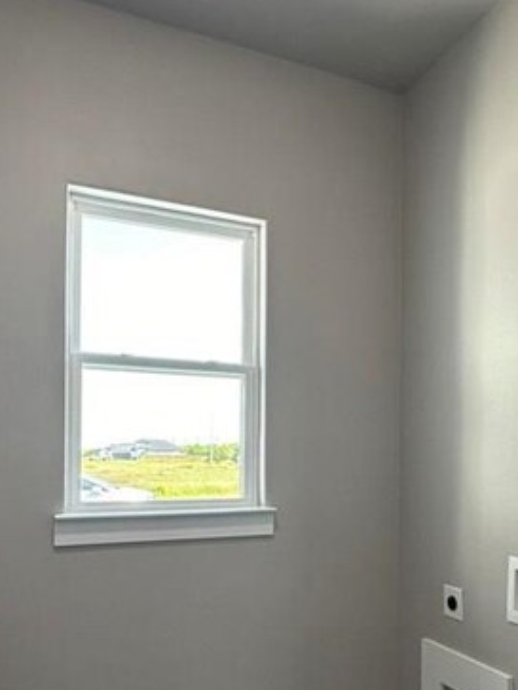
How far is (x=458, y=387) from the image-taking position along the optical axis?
8.20 feet

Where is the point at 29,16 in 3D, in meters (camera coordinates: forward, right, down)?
(2.65, -0.75, -1.08)

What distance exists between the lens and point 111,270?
8.77 feet

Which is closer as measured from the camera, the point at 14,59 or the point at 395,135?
the point at 14,59

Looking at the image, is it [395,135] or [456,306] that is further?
[395,135]

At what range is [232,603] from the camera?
8.34 feet

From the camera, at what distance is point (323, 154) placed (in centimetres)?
300

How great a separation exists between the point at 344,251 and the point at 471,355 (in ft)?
2.58

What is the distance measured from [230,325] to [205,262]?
0.86 ft

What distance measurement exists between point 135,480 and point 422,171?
1758mm

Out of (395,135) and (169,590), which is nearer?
(169,590)

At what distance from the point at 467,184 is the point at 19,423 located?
73.2 inches

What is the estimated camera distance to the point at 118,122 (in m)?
2.70

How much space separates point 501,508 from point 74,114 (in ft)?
6.76

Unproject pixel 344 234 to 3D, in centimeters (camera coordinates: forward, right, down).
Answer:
(296, 39, -45)

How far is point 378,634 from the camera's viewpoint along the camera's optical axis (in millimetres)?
2720

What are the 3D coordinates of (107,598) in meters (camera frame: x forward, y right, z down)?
(2.40, -0.55, 0.95)

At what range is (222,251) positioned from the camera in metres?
2.84

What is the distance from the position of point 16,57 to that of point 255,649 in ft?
7.61

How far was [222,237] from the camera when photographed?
285 centimetres

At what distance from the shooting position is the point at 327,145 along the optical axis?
9.87ft
